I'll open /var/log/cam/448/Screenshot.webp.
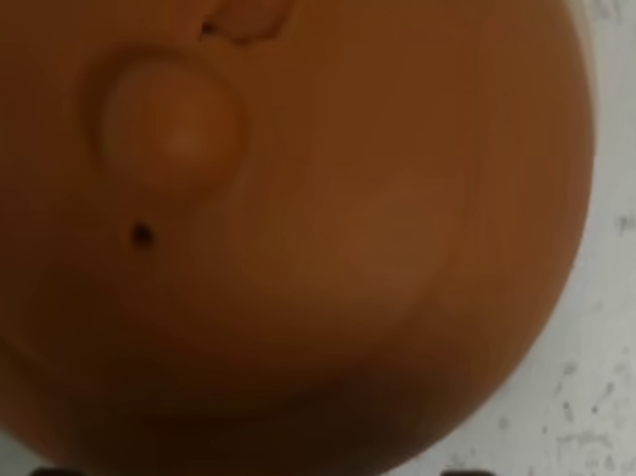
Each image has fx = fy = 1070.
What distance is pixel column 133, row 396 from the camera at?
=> 4.3 in.
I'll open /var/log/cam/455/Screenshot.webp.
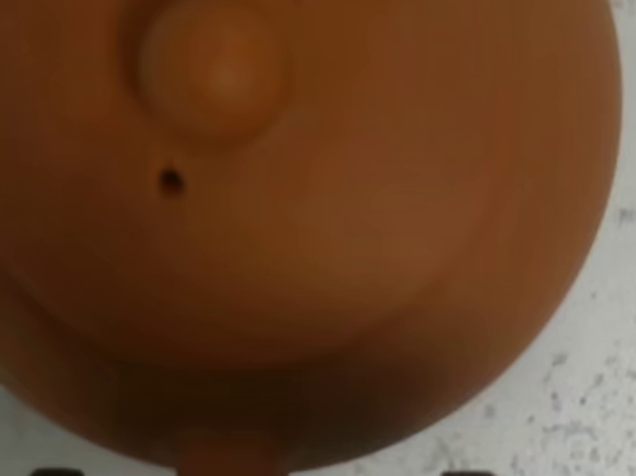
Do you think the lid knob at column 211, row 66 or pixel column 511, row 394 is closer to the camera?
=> The lid knob at column 211, row 66.
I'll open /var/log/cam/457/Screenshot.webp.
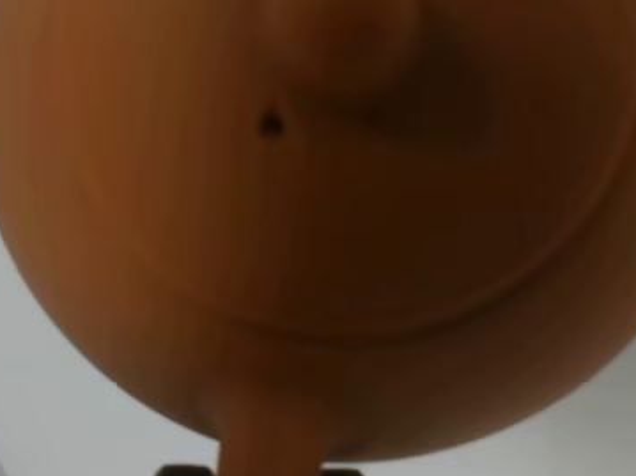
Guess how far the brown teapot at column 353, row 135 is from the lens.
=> 3.6 in.
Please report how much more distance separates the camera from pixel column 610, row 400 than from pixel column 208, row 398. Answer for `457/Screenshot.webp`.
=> 5.2 in.
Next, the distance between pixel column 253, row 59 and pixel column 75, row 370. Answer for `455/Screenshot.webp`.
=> 1.5 in.
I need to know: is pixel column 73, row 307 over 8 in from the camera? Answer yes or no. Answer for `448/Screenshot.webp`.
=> No.
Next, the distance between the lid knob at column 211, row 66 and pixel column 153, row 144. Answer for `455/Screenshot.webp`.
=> 0.4 in.
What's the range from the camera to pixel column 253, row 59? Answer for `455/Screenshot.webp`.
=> 3.9 in.
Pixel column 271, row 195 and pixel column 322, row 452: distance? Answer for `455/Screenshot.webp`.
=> 1.2 in.
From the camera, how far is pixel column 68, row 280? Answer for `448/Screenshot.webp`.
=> 4.1 in.
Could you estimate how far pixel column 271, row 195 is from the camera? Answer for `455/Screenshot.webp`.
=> 4.0 in.
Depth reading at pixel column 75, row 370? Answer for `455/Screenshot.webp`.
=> 4.3 in.
